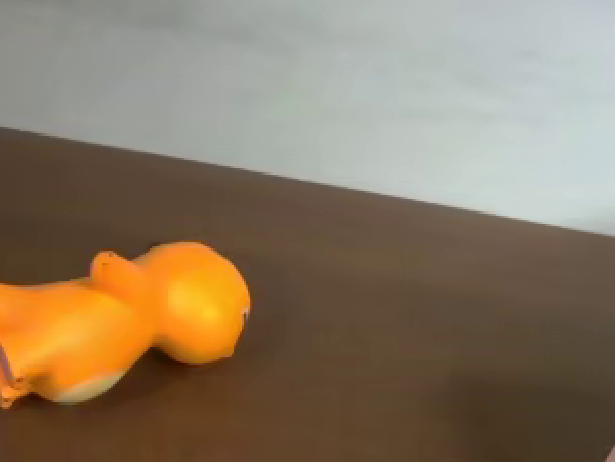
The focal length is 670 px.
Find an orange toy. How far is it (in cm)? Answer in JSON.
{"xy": [74, 329], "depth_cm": 30.6}
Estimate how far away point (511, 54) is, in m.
0.558
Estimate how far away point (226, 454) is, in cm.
32.5
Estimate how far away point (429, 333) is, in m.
0.444
